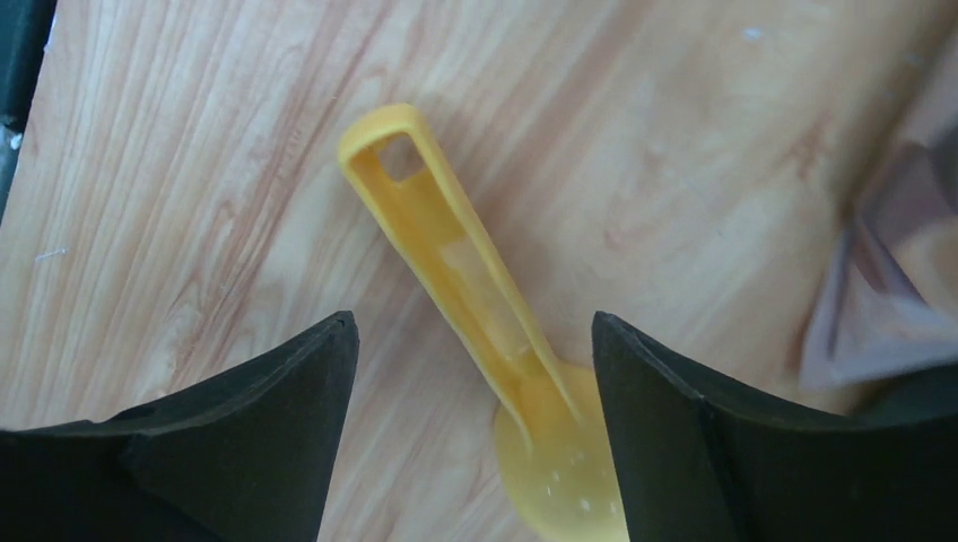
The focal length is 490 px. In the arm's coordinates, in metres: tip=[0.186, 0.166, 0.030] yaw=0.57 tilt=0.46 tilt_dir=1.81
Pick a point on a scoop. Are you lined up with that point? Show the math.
Scoop: pixel (452, 260)
Going straight down, the gripper lands at: (454, 326)
Gap right in the image ≈ 0.001 m
Gap up in the image ≈ 0.015 m
Image right, in the arm's axes = (cos(yaw), sin(yaw)) = (cos(0.57), sin(0.57)) = (0.842, 0.540)
Image up, in the arm's axes = (-sin(yaw), cos(yaw)) = (-0.540, 0.842)
Move = gap right × image right + gap up × image up = 0.001 × (0.842, 0.540) + 0.015 × (-0.540, 0.842) = (-0.007, 0.013) m
New position = tip + move = (0.186, 0.166) + (-0.007, 0.013) = (0.179, 0.179) m
Length of the move = √((-0.007)² + 0.013²) = 0.015 m
Lined up (within 0.02 m)? 0.015 < 0.02, so yes
